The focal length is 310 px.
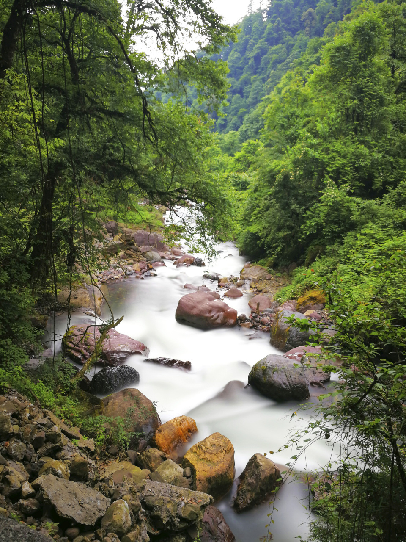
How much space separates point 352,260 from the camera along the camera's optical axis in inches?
361

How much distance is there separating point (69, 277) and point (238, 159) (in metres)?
26.3

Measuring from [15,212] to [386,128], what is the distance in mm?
13222

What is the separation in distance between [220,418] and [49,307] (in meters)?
5.03

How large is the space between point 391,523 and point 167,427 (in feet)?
12.2

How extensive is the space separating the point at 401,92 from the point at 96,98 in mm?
13522

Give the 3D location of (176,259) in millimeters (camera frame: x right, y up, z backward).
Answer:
(-1516, 656, -17562)

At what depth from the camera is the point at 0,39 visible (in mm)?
5391

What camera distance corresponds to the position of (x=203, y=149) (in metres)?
7.55

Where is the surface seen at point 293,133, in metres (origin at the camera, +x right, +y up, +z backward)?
(4.26, 6.47, -14.62)

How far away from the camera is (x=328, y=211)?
11133mm

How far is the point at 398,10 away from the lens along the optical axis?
1446cm

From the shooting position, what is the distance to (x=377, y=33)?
12422mm

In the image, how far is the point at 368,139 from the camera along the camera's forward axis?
1158 centimetres

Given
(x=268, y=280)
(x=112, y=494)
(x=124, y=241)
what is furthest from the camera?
(x=124, y=241)

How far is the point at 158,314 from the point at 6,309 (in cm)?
652

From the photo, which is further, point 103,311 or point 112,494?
point 103,311

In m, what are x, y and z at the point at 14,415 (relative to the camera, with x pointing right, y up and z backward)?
(-2.21, -1.69, -3.64)

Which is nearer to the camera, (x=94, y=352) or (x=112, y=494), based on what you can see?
(x=112, y=494)

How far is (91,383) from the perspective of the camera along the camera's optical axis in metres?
6.38

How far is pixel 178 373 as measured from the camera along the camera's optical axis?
7.86 meters

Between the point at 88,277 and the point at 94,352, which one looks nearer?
the point at 94,352

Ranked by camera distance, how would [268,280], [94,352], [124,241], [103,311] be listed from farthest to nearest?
[124,241] > [268,280] > [103,311] > [94,352]
